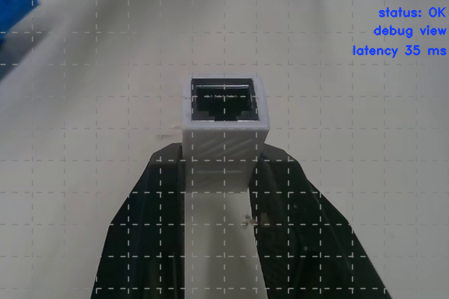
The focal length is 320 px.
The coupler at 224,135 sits 0.077 m from the camera.
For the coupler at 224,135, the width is 0.020 m.
